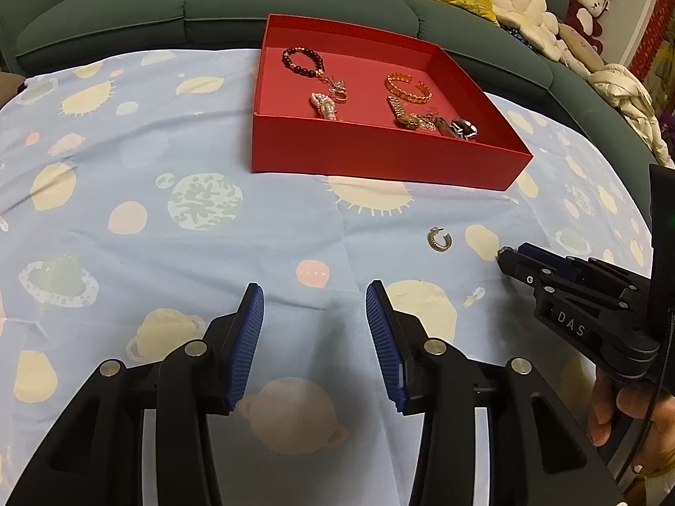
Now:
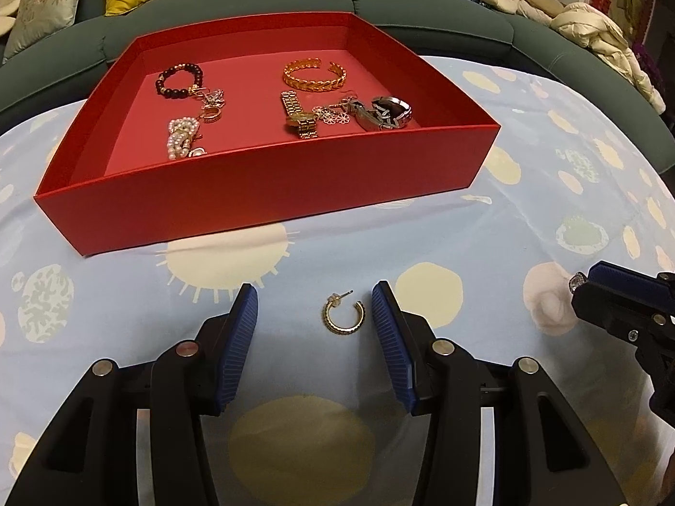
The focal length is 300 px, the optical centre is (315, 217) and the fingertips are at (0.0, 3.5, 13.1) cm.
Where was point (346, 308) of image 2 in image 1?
[441, 237]
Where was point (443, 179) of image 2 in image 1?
[490, 181]
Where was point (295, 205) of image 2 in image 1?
[404, 172]
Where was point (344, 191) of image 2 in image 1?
[433, 172]
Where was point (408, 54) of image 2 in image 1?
[481, 93]
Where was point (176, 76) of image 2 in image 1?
[297, 56]
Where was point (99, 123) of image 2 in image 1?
[262, 76]
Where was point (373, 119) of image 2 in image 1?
[452, 132]
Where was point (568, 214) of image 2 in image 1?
[566, 227]
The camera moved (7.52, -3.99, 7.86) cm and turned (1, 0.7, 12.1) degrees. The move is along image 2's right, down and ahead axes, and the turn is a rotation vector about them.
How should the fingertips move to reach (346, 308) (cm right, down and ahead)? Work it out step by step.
Same point in image 1: (441, 237)
Lens distortion: too large to triangulate
Depth ≈ 12.3 cm
Right of the camera ≈ 1.3 cm
Down from the camera ≈ 3.9 cm
Offset = (right, down, depth) - fingertips = (1.3, 3.9, 12.3) - (0.0, 3.5, 13.1) = (1.3, 0.4, -0.8) cm
Between the fingers? yes
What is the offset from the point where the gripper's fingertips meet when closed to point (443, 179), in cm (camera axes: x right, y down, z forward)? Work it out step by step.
Same point in image 1: (490, 181)
Lens distortion: too large to triangulate
Depth ≈ 15.8 cm
Right of the camera ≈ 7.2 cm
Down from the camera ≈ -2.2 cm
Offset = (right, down, depth) - fingertips = (7.2, -2.2, 15.8) - (0.0, 3.5, 13.1) = (7.2, -5.7, 2.7) cm
Between the fingers? no
